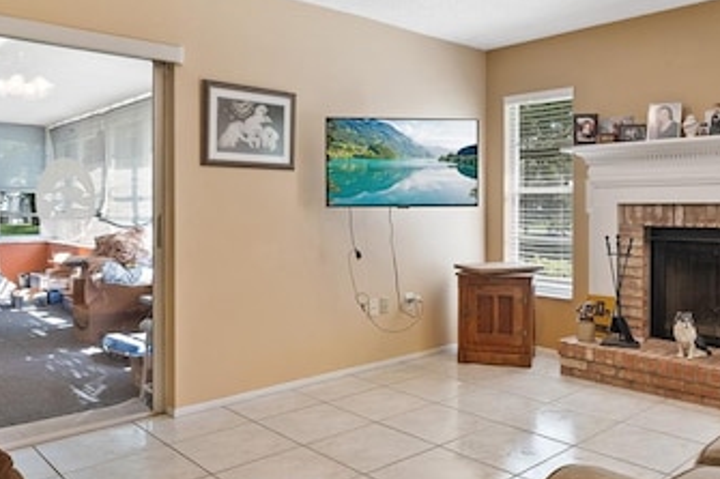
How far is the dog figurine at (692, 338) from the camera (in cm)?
373.8
